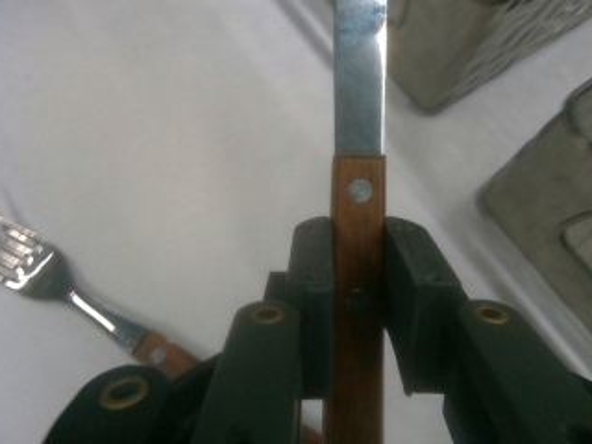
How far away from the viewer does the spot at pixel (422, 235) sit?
I'd estimate 0.083 metres.
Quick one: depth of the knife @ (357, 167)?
0.085 metres or so.
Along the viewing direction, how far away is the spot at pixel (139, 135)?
Maybe 0.210 metres.
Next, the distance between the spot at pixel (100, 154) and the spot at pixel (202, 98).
Around 0.058 metres.
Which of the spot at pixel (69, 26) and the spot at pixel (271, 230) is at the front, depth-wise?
The spot at pixel (271, 230) sits closer.
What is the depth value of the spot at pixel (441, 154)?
It's roughly 0.204 metres from the lens.
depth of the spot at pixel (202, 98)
Somewhere near 0.215 metres.
